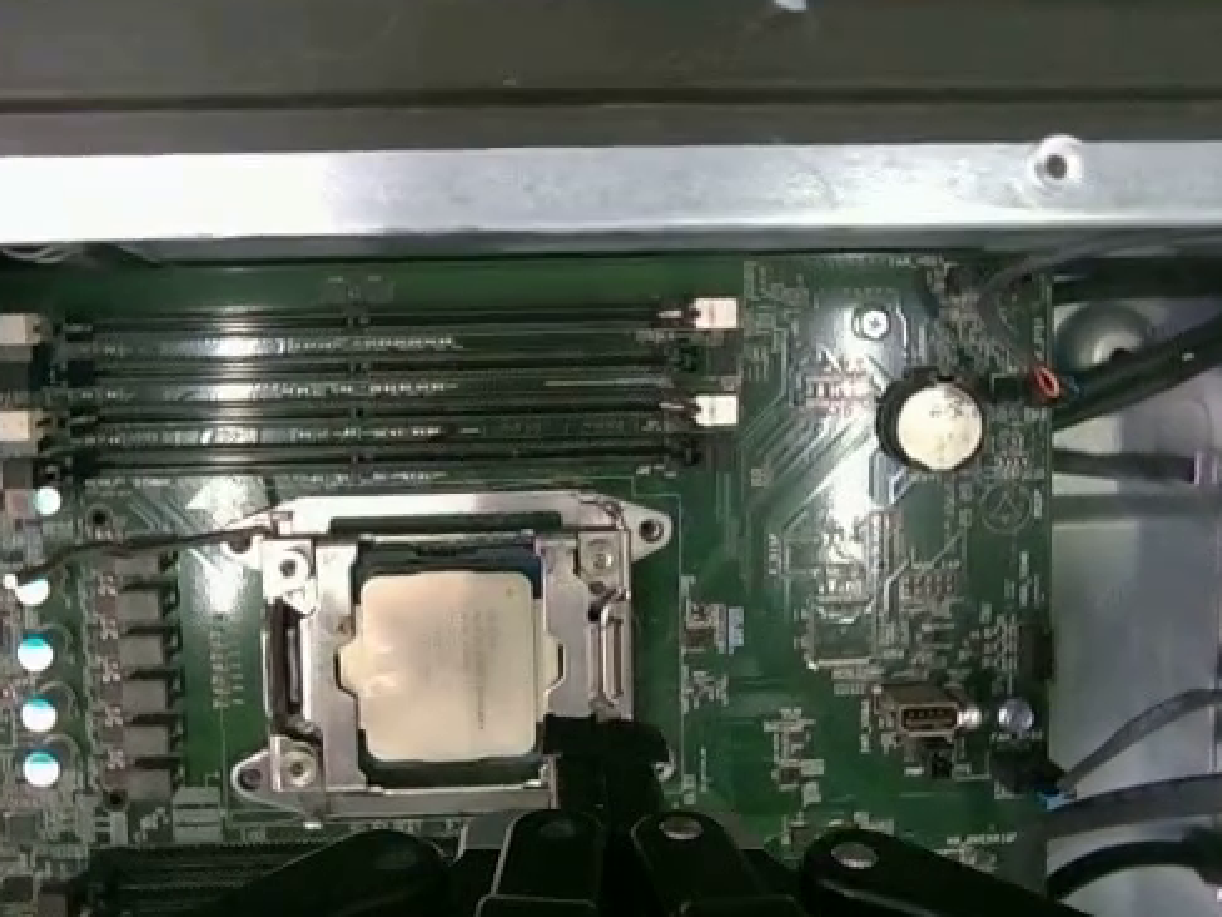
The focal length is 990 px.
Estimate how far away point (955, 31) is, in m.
0.08
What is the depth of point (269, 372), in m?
0.23
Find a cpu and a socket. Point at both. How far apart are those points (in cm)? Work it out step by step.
Cpu: at (449, 672), depth ~ 22.6 cm
Socket: at (607, 650), depth ~ 22.9 cm
Offset across the image ~ 3.6 cm
Depth offset = 22.9 - 22.6 = 0.3 cm
Total distance = sqrt(offset across the image**2 + depth offset**2) = sqrt(3.6**2 + 0.3**2) = 3.6 cm
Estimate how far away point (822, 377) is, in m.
0.23
